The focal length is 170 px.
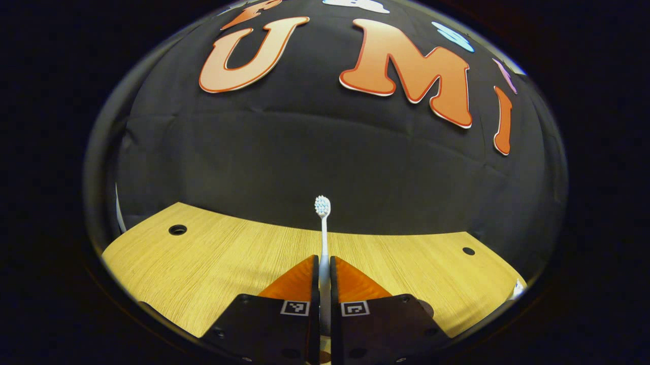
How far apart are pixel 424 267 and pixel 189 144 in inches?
30.40

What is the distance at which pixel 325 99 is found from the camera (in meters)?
0.317

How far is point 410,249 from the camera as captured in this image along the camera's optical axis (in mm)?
401

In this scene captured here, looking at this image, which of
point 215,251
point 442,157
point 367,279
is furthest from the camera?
point 442,157

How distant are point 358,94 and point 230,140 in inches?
13.25

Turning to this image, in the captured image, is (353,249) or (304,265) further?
(353,249)

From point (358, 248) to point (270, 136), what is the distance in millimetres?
391

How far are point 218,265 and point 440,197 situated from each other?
2.026 feet

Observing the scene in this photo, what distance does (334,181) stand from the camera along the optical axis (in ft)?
1.299

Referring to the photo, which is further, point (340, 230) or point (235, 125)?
point (340, 230)

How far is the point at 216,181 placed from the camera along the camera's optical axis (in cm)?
39.3

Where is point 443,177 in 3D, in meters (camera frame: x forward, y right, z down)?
(0.386, 0.350, -0.027)

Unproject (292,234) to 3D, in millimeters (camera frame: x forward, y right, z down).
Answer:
(423, -87, 153)

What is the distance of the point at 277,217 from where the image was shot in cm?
43.7

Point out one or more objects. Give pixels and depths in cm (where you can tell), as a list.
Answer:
- wooden desk [214, 263]: 24.5 cm
- toothbrush [323, 238]
- black cloth wall [325, 162]: 37.7 cm

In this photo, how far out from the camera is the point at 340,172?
387mm

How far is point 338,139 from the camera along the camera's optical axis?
356 mm

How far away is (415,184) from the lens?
401mm
